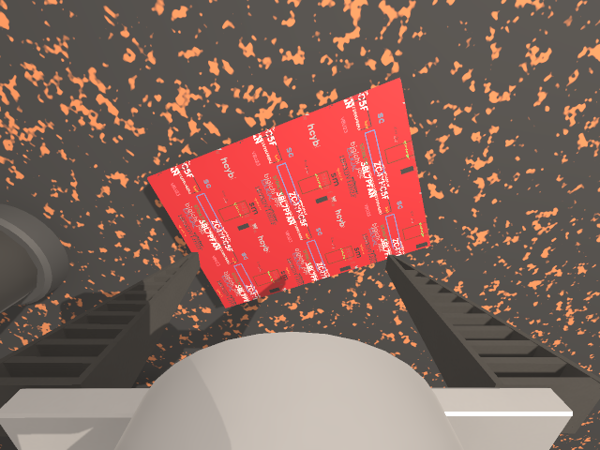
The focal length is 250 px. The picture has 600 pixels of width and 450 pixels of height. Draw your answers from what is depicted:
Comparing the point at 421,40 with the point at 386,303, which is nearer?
the point at 421,40

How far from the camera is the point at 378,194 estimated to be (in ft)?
0.605

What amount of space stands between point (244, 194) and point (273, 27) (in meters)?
0.109

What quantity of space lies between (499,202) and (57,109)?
343mm

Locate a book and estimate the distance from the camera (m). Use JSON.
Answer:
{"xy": [302, 198], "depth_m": 0.185}

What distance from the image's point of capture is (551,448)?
346 millimetres

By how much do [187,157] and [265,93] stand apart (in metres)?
0.076

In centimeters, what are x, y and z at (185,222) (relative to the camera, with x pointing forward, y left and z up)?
(19.2, 8.8, 0.2)

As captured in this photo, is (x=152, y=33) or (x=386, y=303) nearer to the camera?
(x=152, y=33)

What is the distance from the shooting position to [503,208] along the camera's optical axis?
20.9 centimetres

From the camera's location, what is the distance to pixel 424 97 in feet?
0.578

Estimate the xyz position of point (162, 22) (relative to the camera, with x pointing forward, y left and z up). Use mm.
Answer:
(159, 87, 128)

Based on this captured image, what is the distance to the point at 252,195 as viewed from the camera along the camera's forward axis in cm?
18.4

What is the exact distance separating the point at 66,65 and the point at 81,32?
24 millimetres

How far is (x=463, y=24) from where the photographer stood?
160mm

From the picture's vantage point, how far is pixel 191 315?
9.87 inches

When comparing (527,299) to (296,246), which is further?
(527,299)

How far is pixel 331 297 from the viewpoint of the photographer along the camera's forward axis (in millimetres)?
243
